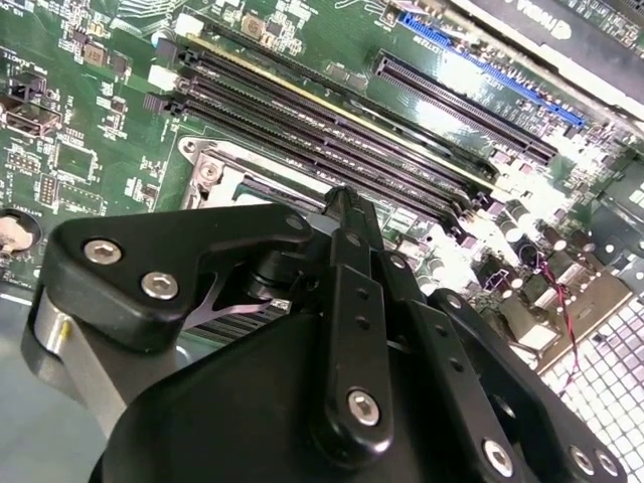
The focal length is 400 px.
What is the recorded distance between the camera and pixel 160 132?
175 mm

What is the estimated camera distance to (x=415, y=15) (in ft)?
0.438

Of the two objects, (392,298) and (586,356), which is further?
(586,356)

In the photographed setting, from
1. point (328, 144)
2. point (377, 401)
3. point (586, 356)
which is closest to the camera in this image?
point (377, 401)

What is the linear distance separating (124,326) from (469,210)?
0.516 ft

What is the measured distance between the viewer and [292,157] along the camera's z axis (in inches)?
7.02

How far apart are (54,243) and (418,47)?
145 mm

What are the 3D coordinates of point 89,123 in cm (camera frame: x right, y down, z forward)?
(-10.1, -5.0, 17.3)

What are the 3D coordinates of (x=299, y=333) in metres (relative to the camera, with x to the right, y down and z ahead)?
(-0.005, 0.020, 0.085)

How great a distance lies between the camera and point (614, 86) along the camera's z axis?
101 millimetres

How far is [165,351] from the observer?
0.075m

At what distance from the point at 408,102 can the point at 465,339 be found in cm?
10.5

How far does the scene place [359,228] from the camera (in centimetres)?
13.7

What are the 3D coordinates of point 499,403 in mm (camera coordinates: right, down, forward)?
(44, 41, 98)

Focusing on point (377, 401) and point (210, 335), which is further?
point (210, 335)

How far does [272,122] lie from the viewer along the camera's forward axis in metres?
0.170

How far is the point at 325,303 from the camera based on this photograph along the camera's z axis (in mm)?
91

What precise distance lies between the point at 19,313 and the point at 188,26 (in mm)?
178

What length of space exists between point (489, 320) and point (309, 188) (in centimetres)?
13.3

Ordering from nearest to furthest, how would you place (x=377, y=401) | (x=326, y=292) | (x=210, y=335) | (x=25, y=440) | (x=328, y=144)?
(x=377, y=401), (x=326, y=292), (x=328, y=144), (x=210, y=335), (x=25, y=440)

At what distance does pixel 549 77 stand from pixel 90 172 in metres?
0.187

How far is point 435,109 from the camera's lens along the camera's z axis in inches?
6.79

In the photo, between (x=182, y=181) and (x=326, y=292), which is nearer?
(x=326, y=292)
